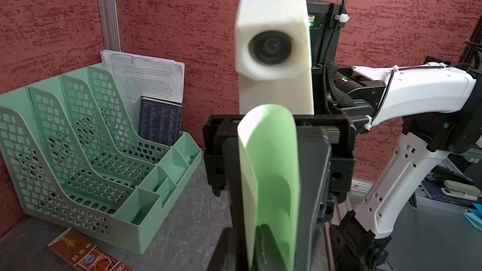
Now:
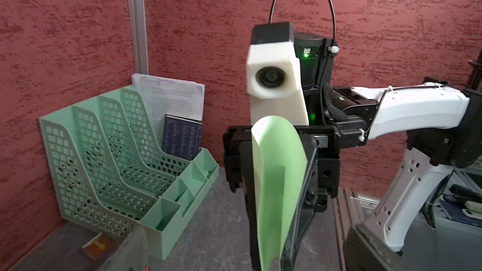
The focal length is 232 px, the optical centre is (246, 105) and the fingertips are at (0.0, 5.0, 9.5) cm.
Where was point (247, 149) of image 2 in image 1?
[234, 148]
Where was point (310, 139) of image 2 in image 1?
[321, 134]
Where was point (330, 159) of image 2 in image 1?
[342, 159]
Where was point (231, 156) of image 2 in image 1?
[214, 155]
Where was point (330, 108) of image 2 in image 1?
[333, 91]
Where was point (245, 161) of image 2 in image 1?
[231, 163]
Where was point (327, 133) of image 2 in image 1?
[338, 125]
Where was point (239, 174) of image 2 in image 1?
[223, 178]
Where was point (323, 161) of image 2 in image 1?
[333, 161]
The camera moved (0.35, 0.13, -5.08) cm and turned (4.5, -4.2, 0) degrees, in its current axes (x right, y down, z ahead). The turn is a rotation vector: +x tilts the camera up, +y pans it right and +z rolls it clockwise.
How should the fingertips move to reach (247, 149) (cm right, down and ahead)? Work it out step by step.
Same point in image 1: (234, 148)
Lens distortion: small
Corrected for the turn = (234, 148) rotated by (-4.5, 4.2, 0) degrees = (251, 167)
Disparity in y = 167 - 149 = 18 px
Pixels from centre = 167 - 105 = 62 px
Depth = (focal length * move down - pixels from centre * move ahead) / disparity = (232 * 0.13 - 62 * (-5.08)) / 18 = (30.16 - (-314.96)) / 18 = 345.12 / 18 = 19.2 cm
Right of the camera: about 0.1 cm
Down from the camera: about 3.4 cm
Offset = (right, down, depth) - fingertips = (0.1, 3.4, 19.2) - (0.0, 5.0, 9.5) = (0.1, -1.6, 9.7) cm
Between the fingers? no
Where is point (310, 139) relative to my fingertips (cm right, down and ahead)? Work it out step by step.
Same point in image 1: (321, 134)
Lens distortion: small
Corrected for the turn = (321, 134) rotated by (-4.5, 4.2, 0) degrees = (341, 154)
Disparity in x = 341 - 310 = 31 px
Pixels from centre = 341 - 246 = 95 px
Depth = (focal length * move right - pixels from centre * move ahead) / disparity = (232 * 0.35 - 95 * (-5.08)) / 31 = (81.2 - (-482.6)) / 31 = 563.8 / 31 = 18.2 cm
Right of the camera: about 5.1 cm
Down from the camera: about 2.5 cm
Offset = (right, down, depth) - fingertips = (5.1, 2.5, 18.2) - (0.0, 5.0, 9.5) = (5.1, -2.5, 8.7) cm
Between the fingers? no
